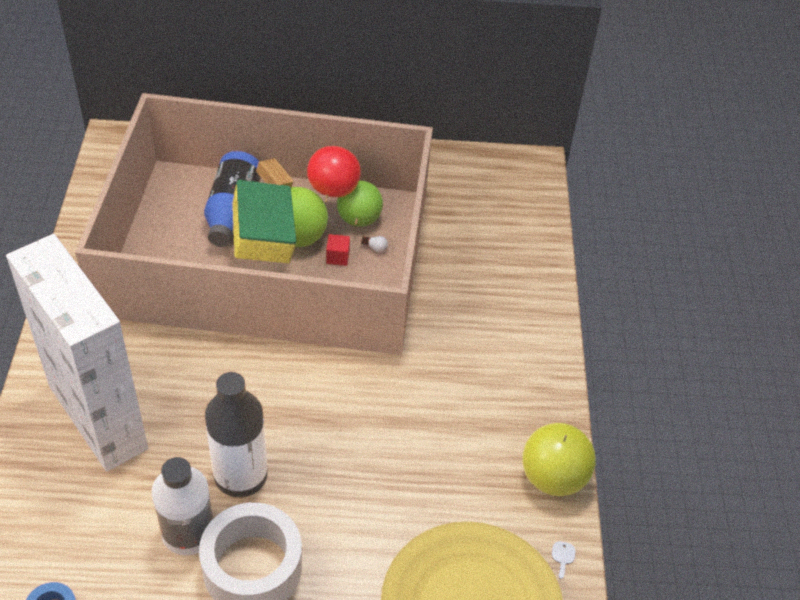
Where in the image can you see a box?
[80, 350]

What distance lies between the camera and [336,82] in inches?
62.50

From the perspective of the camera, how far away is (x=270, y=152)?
1560 millimetres

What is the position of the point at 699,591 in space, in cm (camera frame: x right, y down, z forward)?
(55.1, 53.6, 203.6)

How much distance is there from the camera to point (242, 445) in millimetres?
1176

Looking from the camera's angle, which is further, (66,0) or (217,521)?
(66,0)

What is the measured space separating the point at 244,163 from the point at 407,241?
0.814ft

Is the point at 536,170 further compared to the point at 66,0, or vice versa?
the point at 536,170

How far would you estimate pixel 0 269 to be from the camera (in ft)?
8.041

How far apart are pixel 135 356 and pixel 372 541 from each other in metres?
0.387

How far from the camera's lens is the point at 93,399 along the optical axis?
3.824ft

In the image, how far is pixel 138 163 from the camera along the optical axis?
1511 mm

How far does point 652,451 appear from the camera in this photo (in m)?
2.228

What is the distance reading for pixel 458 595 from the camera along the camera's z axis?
1.188 m

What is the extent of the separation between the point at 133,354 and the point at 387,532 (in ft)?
1.303

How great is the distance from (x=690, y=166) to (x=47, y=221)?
1.569 metres

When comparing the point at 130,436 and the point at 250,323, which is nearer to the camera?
the point at 130,436

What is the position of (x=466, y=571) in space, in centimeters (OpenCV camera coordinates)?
(7.2, 29.6, 120.7)
